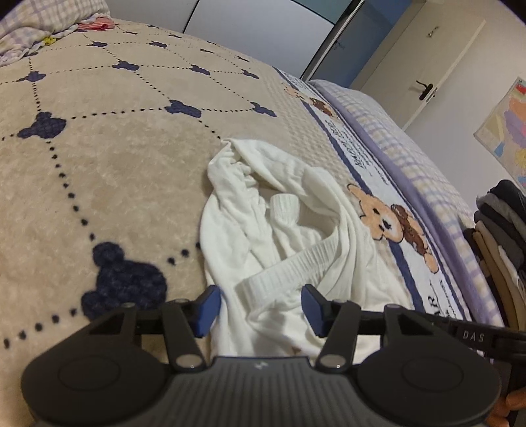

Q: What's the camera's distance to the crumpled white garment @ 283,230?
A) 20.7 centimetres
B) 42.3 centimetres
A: A)
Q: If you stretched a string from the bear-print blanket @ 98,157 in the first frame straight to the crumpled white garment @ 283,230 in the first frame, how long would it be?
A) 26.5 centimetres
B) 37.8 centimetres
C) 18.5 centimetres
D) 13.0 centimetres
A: C)
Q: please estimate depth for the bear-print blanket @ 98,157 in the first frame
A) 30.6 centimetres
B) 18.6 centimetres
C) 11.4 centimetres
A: B)
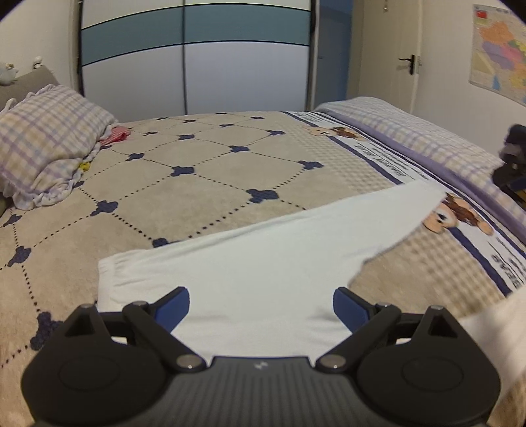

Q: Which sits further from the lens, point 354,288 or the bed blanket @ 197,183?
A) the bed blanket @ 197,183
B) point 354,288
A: A)
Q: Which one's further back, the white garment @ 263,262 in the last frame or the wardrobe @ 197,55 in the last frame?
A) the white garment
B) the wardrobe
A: B)
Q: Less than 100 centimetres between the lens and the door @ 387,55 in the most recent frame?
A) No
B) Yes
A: A)
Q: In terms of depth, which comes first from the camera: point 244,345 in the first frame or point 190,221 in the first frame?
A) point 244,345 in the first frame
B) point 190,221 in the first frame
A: A)
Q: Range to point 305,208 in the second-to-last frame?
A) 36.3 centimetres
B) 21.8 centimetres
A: B)
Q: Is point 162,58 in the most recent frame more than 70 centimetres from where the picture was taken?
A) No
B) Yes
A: B)
